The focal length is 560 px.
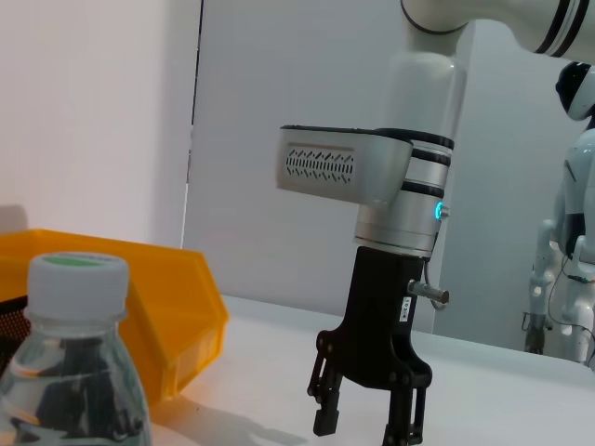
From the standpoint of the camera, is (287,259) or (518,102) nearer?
(287,259)

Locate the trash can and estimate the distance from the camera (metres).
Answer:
(163, 307), 0.558 metres

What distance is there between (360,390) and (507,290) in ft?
6.922

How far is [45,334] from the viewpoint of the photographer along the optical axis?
18.5 centimetres

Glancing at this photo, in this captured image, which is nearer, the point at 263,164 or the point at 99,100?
the point at 99,100

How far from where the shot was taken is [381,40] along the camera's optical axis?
0.819 m

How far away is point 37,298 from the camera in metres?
0.183

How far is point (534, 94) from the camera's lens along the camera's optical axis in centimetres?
239.4

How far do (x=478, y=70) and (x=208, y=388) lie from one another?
2252 millimetres

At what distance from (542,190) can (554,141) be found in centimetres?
20.6

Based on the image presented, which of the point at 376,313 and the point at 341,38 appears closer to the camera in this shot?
the point at 376,313

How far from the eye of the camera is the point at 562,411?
58.4 centimetres

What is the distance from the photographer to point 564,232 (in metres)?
2.001

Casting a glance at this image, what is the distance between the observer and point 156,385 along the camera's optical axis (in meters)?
0.429

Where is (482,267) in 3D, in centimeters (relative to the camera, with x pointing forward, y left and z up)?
(251.1, -84.8, -18.6)

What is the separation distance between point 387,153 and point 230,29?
0.576 meters

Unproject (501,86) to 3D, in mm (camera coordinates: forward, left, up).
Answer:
(2423, -894, 587)

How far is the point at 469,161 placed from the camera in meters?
2.483

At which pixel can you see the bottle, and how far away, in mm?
(76, 373), 186 mm
